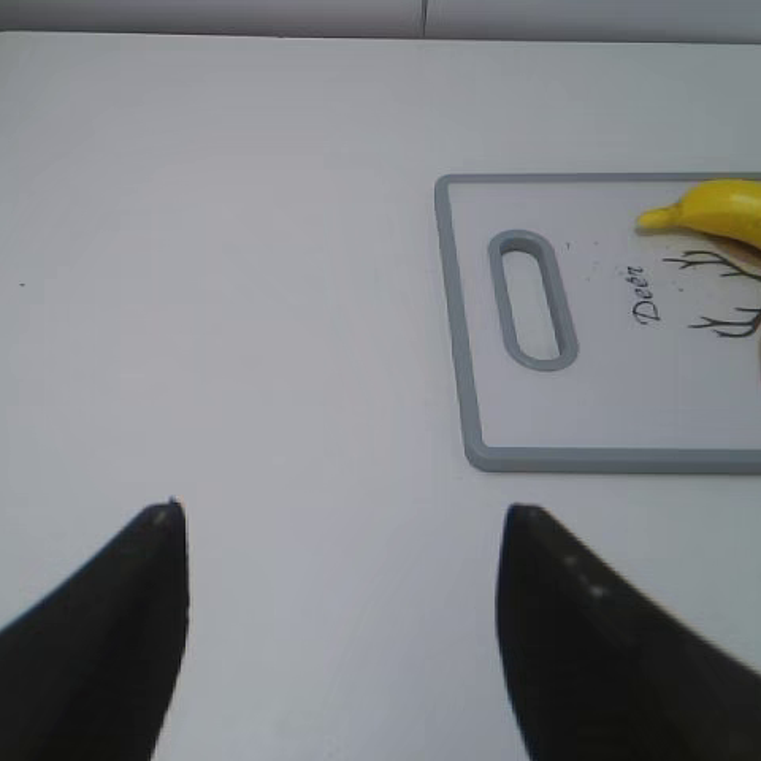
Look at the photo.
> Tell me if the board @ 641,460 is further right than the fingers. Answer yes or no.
Yes.
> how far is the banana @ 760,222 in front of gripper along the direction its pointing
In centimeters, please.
About 35.9 cm, forward only.
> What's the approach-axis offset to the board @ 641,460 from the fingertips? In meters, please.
0.241 m forward.
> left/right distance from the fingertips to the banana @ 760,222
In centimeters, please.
It comes to 24.9 cm to the right.
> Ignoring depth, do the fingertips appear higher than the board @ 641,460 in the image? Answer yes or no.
No.
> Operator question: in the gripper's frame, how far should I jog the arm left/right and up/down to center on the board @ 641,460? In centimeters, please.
Move the gripper 15.0 cm to the right and 10.9 cm down.
